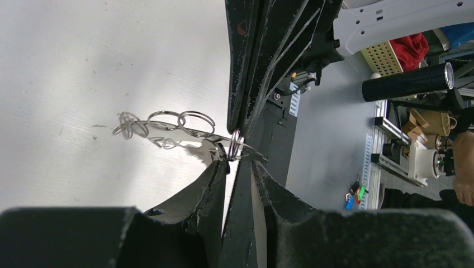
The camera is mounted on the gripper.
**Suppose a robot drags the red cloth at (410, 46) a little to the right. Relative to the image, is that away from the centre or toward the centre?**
away from the centre

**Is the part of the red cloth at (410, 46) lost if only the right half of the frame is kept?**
no

